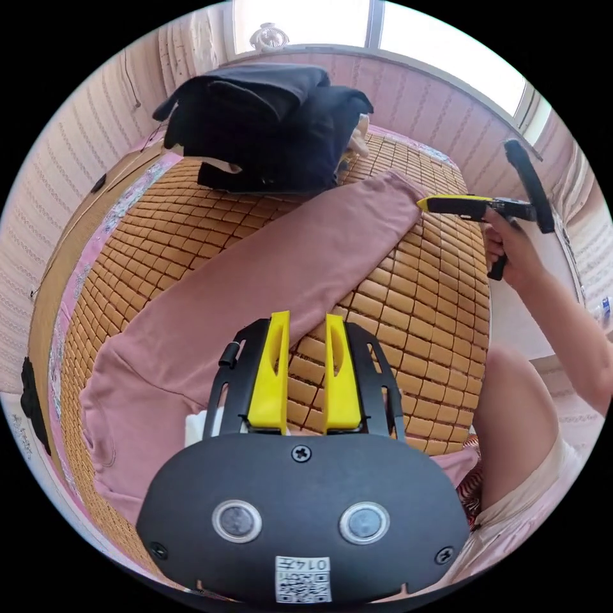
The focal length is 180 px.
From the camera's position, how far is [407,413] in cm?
20.3

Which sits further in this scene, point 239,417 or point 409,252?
point 409,252

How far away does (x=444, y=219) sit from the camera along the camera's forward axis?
31.2 cm

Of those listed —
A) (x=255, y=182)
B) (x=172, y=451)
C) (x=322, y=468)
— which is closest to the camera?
(x=322, y=468)

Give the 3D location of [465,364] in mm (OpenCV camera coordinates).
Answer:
(262, 84, 225)

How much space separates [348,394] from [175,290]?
316mm

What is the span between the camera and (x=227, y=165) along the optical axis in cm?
23.5

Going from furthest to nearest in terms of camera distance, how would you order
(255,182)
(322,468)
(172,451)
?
(255,182) > (172,451) > (322,468)

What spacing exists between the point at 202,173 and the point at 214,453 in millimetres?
471

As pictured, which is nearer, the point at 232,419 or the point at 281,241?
the point at 232,419

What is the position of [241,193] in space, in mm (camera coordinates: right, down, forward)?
(-143, -255, 319)

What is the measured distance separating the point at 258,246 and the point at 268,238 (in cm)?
2.2

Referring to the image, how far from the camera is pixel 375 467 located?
4.1 centimetres

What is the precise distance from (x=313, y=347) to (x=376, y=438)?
7.38 inches

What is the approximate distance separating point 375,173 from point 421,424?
20.96 inches

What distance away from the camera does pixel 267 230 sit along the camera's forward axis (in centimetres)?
28.2

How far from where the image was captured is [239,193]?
1.037 feet

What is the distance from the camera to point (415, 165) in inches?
15.12

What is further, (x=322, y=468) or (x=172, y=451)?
(x=172, y=451)

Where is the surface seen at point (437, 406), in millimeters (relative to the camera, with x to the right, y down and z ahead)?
(191, 138, 207)

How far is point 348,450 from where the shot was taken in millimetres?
46

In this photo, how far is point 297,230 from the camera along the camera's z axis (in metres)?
0.285

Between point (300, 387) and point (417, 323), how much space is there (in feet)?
0.640
